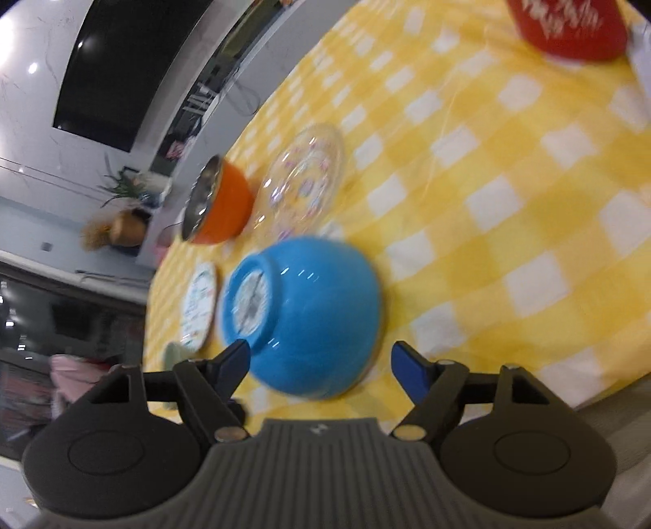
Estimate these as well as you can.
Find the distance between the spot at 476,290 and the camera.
15.8 centimeters or so.
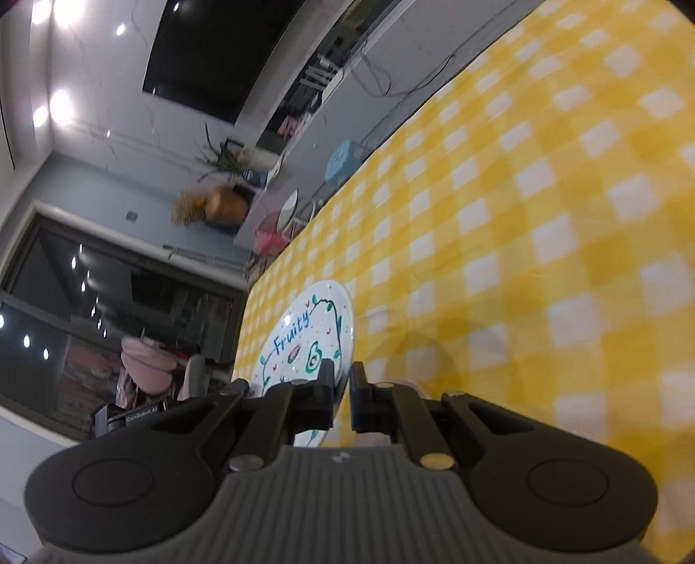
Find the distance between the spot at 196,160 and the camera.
214.1 centimeters or so.
